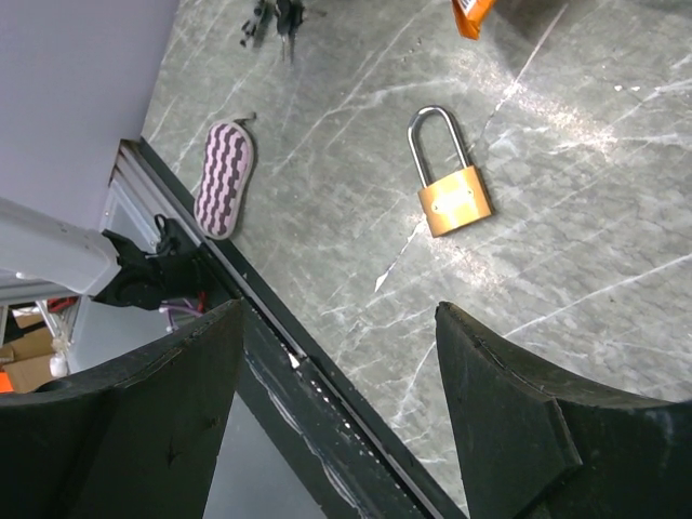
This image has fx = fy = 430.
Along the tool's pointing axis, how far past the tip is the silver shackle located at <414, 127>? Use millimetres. 263 millimetres
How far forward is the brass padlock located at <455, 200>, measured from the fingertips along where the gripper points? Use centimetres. 18.9 centimetres
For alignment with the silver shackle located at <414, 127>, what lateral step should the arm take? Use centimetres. Right: 5.9 centimetres
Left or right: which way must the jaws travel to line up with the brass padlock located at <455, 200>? Right
